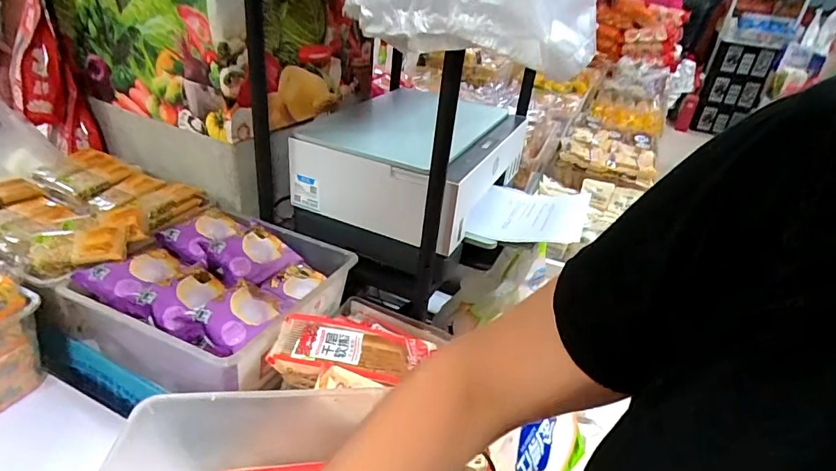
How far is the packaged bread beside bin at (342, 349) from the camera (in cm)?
58.8
